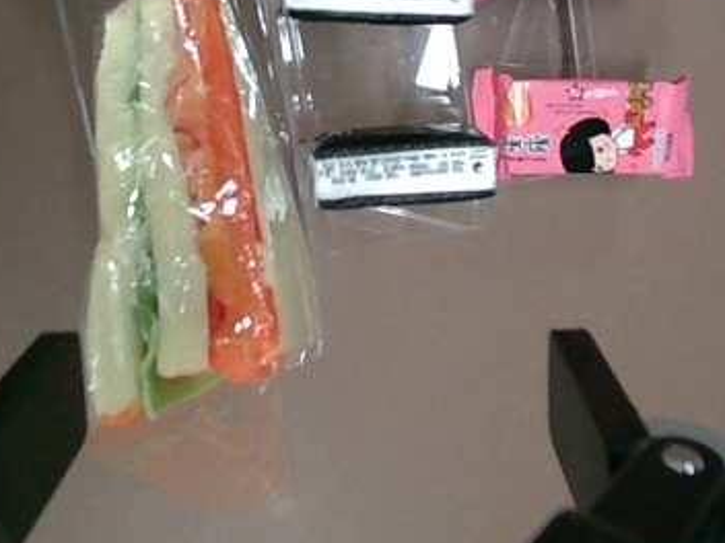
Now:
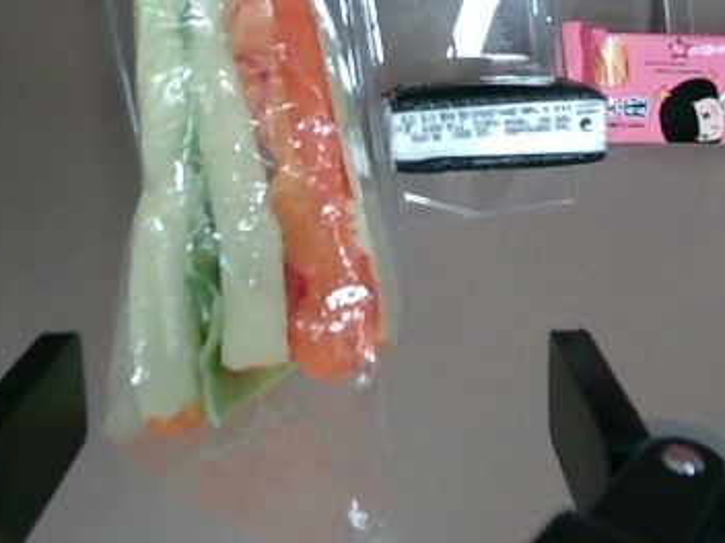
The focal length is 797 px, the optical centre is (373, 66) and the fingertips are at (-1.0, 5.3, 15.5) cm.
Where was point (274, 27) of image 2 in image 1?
[206, 104]
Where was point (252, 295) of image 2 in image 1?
[182, 319]
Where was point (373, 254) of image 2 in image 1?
[279, 284]
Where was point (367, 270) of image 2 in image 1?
[272, 299]
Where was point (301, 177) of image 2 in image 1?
[223, 227]
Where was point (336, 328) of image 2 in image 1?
[247, 344]
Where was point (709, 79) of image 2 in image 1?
[602, 118]
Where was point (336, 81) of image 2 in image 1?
[258, 143]
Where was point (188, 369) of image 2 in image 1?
[131, 377]
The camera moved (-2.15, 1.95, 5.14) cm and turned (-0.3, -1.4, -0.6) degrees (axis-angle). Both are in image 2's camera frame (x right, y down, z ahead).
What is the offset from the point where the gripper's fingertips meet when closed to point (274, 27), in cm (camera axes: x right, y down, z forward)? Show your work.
Match in image 1: (206, 104)
Lens distortion: small
With the camera's turn undone = (206, 104) rotated by (0.3, 1.4, 0.6) degrees = (226, 98)
Parallax in y = 98 − 27 = 71 px
Pixels from centre = 98 − 66 = 32 px
Depth = (focal length × move down − pixels from centre × move ahead) / parallax = (797 × 1.95 − 32 × 5.14) / 71 = (1554.15 − 164.48) / 71 = 1389.67 / 71 = 19.6 cm
Right of the camera = (x − centre x) × depth / focal length = (274 − 373) × 19.6 / 797 = -2.4 cm
Down from the camera = (y − centre y) × depth / focal length = (27 − 66) × 19.6 / 797 = -1.0 cm
From the fingertips = (right, down, depth) − fingertips = (-2.4, -1.0, 19.6) − (-1.0, 5.3, 15.5) = (-1.4, -6.3, 4.1) cm
If I closed now, would that point be between the fingertips? no
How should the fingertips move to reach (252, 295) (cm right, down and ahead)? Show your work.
Match in image 1: (182, 319)
Lens distortion: small
With the camera's turn undone = (182, 319) rotated by (0.3, 1.4, 0.6) degrees = (200, 311)
Parallax in x = 200 − 252 = -52 px
Pixels from centre = 200 − 373 = -173 px
Depth = (focal length × move right − pixels from centre × move ahead) / parallax = (797 × (-2.15) − (-173) × 5.14) / (-52) = (-1713.55 − (-889.22)) / (-52) = -824.33 / (-52) = 15.9 cm
Right of the camera = (x − centre x) × depth / focal length = (252 − 373) × 15.9 / 797 = -2.4 cm
Down from the camera = (y − centre y) × depth / focal length = (295 − 66) × 15.9 / 797 = 4.6 cm
From the fingertips = (right, down, depth) − fingertips = (-2.4, 4.6, 15.9) − (-1.0, 5.3, 15.5) = (-1.4, -0.7, 0.4) cm
If I closed now, would that point be between the fingertips? yes
